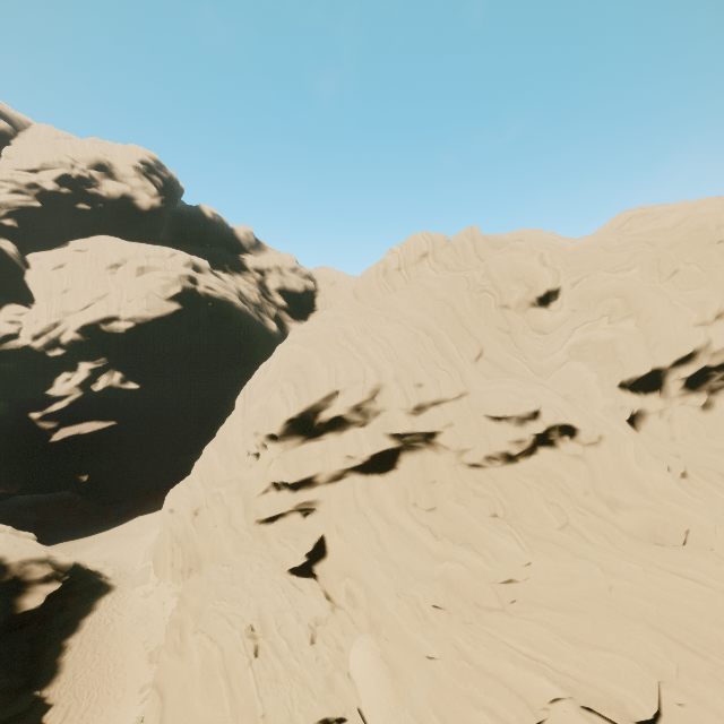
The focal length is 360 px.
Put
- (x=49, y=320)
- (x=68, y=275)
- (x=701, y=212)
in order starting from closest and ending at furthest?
(x=701, y=212), (x=49, y=320), (x=68, y=275)

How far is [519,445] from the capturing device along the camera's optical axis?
24406mm

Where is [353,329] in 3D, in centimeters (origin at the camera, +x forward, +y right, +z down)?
(2967, -70, -264)

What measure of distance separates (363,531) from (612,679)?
14.2 metres

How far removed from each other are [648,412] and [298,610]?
24.9 meters

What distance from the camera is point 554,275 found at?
1169 inches

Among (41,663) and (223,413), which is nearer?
(41,663)

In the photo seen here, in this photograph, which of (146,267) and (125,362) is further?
(146,267)

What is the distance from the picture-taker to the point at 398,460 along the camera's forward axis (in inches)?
1038

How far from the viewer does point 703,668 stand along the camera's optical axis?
47.4ft

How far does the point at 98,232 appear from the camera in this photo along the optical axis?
64875 mm

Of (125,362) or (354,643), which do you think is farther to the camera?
(125,362)

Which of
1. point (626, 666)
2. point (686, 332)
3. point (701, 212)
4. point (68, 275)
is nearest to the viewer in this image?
point (626, 666)

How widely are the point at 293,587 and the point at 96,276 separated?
58.0 m

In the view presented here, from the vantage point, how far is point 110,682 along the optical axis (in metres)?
22.1

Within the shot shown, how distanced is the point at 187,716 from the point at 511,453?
871 inches

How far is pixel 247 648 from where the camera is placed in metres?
18.3

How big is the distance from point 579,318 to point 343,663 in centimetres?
2619

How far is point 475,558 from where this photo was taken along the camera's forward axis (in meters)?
20.7

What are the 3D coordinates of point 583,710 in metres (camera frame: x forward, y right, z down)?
(14.66, 8.95, 14.13)

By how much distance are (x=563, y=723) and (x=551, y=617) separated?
380 cm

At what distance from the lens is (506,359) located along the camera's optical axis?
2848 cm

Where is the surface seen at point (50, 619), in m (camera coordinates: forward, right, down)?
(26.19, -22.55, 18.62)
